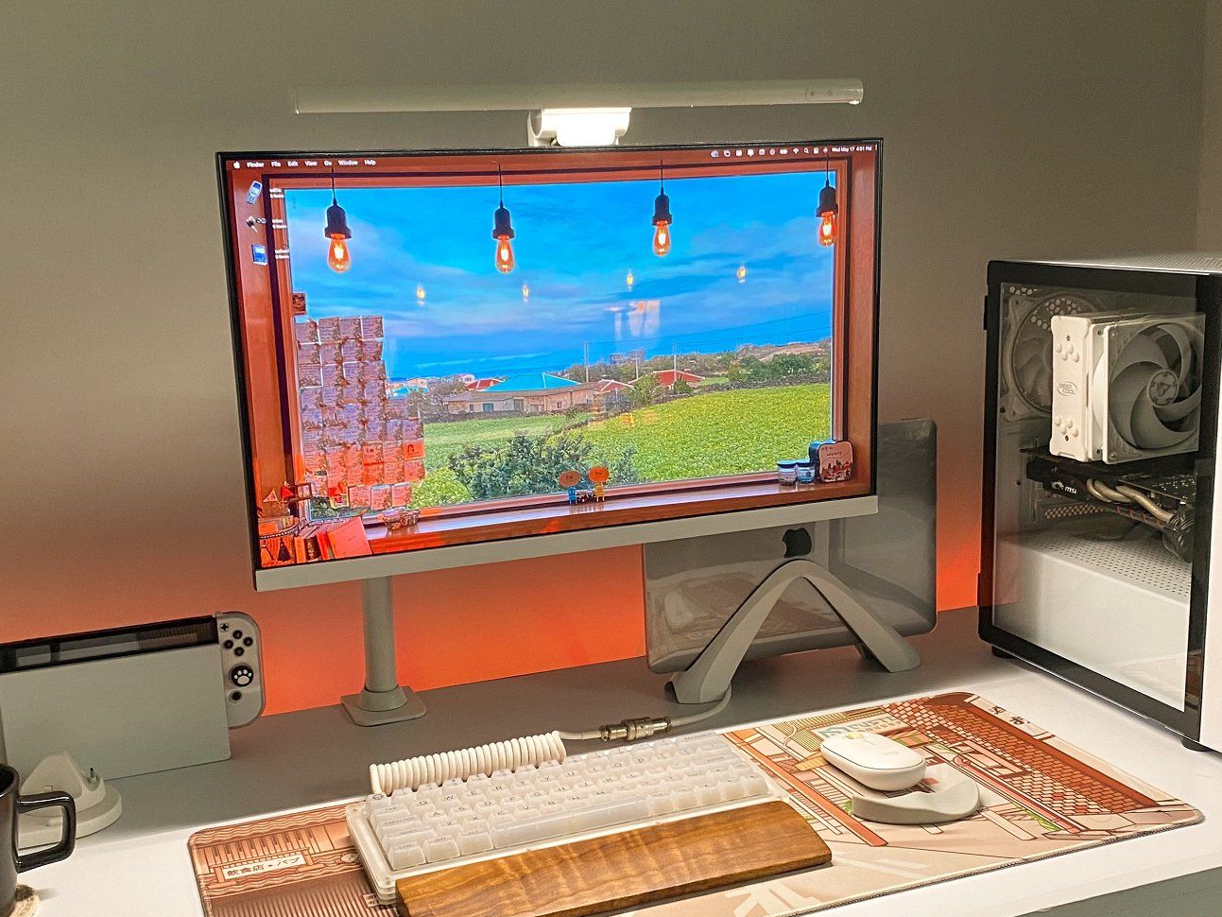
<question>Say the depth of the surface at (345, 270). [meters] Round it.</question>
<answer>1.5 m</answer>
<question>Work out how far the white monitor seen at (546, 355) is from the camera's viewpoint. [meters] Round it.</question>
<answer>1.6 m</answer>
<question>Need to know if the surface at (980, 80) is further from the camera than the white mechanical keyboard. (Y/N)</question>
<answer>Y</answer>
